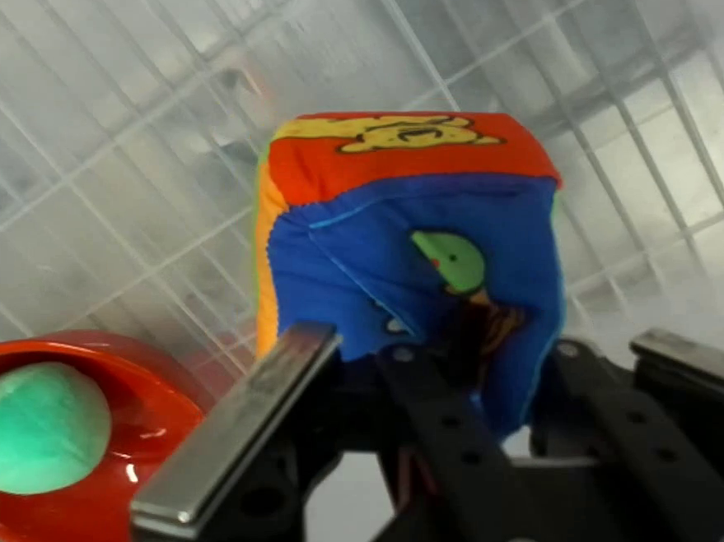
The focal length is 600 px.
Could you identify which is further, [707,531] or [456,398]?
[456,398]

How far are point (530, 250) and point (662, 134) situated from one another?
6.30 inches

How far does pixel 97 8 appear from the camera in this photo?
0.842 feet

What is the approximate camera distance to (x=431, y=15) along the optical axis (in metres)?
0.245

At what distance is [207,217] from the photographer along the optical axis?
29.9 cm

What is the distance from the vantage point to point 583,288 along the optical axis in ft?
0.979

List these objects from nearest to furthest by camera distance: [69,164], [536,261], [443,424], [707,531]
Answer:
1. [707,531]
2. [443,424]
3. [536,261]
4. [69,164]

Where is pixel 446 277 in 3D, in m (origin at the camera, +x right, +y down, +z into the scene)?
(0.020, 0.002, 0.142)

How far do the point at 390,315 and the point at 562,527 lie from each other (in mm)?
76

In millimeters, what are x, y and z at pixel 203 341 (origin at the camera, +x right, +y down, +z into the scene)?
(-87, 39, 336)

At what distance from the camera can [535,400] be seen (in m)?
0.129

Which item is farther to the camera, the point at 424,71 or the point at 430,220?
the point at 424,71

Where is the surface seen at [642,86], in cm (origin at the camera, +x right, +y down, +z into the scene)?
(11.8, -7.8, 25.0)

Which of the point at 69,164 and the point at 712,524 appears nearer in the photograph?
the point at 712,524

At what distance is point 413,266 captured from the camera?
0.143 metres

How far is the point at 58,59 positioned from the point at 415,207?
0.677ft

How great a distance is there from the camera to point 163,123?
0.913 feet

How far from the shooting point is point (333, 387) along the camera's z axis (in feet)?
0.385

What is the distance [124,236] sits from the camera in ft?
1.014

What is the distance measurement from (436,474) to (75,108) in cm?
25.9

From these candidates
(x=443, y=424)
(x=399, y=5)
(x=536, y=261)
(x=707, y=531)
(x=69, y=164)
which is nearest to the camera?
(x=707, y=531)

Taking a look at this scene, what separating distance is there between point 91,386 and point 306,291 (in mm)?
234

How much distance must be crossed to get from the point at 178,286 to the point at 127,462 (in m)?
0.121
